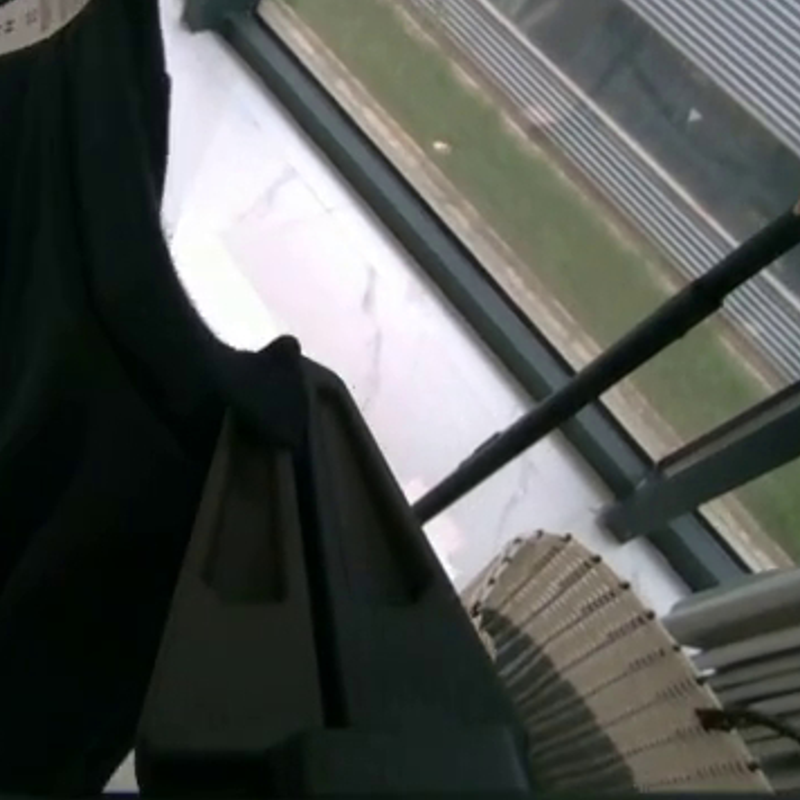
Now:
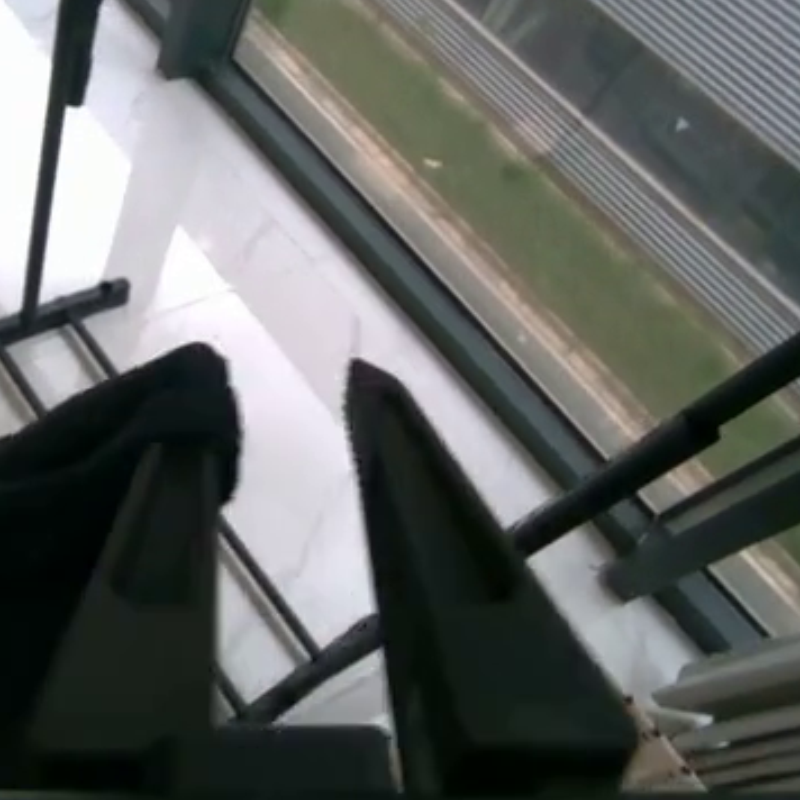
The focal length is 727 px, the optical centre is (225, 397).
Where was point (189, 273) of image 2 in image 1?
[213, 214]
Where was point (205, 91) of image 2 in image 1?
[228, 43]
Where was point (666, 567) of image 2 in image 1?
[659, 509]
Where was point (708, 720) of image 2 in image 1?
[697, 650]
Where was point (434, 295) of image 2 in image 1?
[448, 249]
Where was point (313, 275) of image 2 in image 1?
[330, 226]
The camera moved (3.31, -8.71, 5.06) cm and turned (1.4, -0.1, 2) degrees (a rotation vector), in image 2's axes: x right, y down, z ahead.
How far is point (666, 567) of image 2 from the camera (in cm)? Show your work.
Match in image 1: (659, 509)
Lens distortion: small
With the camera's turn undone = (659, 509) rotated by (-1.4, 0.1, -2) degrees = (666, 512)
Shift in y = 512 - 567 = -55 px
Pixels from centre = 512 - 397 = 115 px
Depth = (focal length * move down - pixels from centre * move ahead) / shift = (727 * (-8.71) - 115 * 5.06) / (-55) = (-6332.17 - 581.9) / (-55) = -6914.07 / (-55) = 125.7 cm
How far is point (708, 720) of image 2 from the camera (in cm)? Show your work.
Match in image 1: (697, 650)
Lens distortion: too large to triangulate
Depth ≈ 117.6 cm
